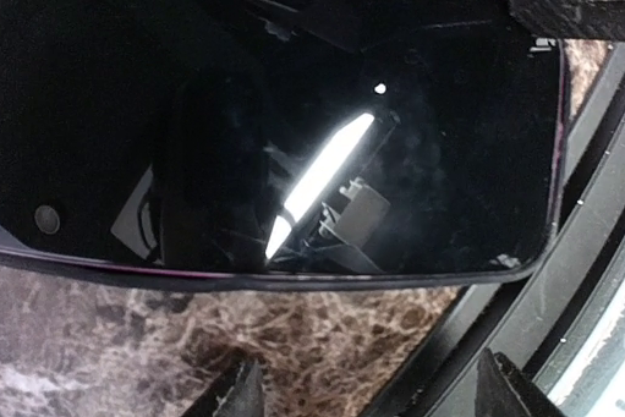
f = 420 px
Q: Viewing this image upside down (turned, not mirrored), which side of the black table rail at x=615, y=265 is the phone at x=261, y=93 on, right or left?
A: right
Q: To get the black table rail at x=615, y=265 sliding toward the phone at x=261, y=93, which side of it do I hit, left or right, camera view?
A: right
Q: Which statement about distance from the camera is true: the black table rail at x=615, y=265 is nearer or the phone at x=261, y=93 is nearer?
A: the phone is nearer
